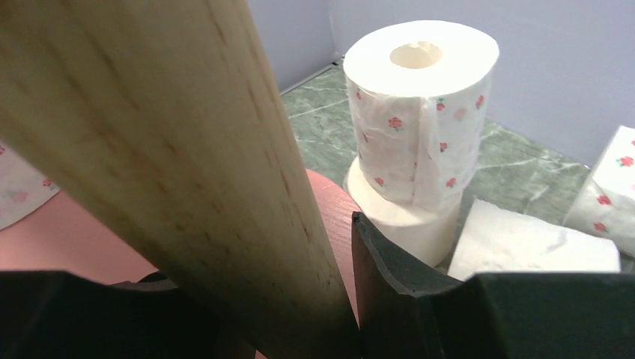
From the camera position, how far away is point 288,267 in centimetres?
7.4

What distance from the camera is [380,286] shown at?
2.84 inches

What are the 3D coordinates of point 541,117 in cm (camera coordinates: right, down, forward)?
(27.9, -7.7, 41.2)

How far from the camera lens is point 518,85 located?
1.366 ft

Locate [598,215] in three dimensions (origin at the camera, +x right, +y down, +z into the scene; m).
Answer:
(0.247, 0.033, 0.288)

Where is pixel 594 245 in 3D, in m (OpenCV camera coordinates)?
(0.201, 0.050, 0.239)

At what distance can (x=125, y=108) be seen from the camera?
1.63 inches

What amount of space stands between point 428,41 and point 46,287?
26.8 centimetres

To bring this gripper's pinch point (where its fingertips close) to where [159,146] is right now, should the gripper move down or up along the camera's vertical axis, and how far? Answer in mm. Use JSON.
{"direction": "up", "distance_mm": 23}

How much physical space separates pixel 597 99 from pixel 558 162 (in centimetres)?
8.8

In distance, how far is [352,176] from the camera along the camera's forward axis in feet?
1.056

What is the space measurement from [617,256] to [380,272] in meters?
0.250

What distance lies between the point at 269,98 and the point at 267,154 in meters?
0.010

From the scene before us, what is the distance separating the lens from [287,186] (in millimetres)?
68

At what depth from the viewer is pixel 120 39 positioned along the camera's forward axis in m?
0.037

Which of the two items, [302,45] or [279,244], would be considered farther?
[302,45]

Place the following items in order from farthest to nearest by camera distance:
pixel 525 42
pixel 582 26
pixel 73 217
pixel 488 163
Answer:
pixel 488 163 → pixel 525 42 → pixel 582 26 → pixel 73 217

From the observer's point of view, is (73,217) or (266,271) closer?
(266,271)

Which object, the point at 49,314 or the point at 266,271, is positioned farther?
the point at 266,271

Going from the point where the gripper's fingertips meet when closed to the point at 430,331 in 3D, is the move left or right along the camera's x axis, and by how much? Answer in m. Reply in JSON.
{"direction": "right", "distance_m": 0.021}

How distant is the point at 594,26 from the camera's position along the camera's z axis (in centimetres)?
31.5

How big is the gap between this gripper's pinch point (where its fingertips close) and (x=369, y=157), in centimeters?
13.2

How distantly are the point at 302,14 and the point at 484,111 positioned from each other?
0.513 m

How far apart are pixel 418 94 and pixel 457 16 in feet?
1.002

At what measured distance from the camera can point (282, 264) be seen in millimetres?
73

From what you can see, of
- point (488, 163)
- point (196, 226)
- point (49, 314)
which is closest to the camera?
point (49, 314)

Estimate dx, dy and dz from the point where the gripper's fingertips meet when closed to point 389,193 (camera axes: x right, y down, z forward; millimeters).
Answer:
(63, -5, 133)
